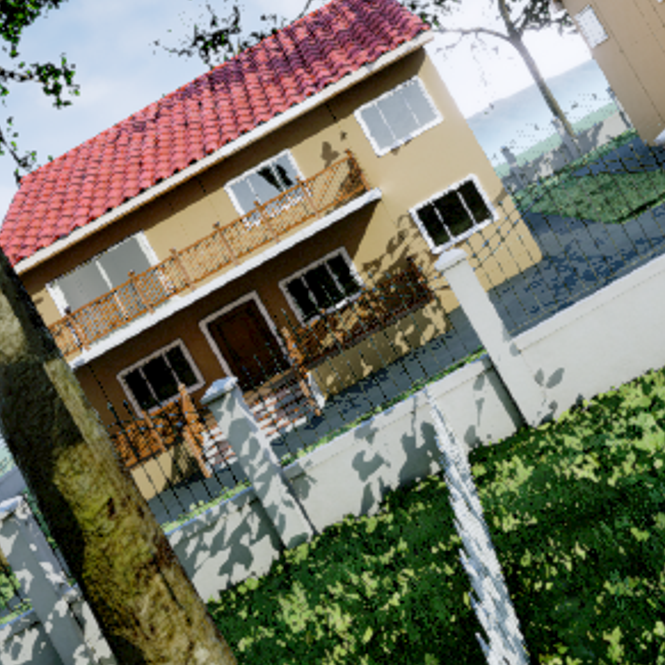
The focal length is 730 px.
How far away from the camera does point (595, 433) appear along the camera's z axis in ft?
27.9

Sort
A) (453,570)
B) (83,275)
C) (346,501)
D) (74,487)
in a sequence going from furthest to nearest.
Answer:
1. (83,275)
2. (346,501)
3. (453,570)
4. (74,487)

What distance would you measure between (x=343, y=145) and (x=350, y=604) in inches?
530

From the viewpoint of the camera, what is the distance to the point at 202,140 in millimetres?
19415

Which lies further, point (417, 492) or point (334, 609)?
point (417, 492)

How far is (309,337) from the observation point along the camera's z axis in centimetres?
2003

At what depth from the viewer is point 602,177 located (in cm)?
2695

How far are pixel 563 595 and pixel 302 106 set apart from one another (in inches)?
576

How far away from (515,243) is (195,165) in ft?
28.4

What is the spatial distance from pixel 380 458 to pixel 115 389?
12.6 m

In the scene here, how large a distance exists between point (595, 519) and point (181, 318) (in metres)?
14.9

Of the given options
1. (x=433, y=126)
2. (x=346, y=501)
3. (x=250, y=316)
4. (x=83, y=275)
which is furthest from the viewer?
(x=83, y=275)

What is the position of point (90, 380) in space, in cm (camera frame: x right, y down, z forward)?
(-648, 105, 2067)

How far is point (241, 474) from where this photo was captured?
16274mm

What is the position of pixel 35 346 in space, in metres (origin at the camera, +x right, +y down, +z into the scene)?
(-2.47, 0.04, 6.38)

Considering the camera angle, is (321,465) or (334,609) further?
(321,465)

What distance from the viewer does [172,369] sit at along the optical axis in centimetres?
2048

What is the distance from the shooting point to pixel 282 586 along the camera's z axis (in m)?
8.97

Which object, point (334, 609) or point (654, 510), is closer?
point (654, 510)

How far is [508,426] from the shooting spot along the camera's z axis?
9.63 meters

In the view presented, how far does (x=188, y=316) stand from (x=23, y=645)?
34.5 feet

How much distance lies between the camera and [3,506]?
10225 mm

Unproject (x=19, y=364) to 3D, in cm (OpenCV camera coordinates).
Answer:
(-255, 19, 630)
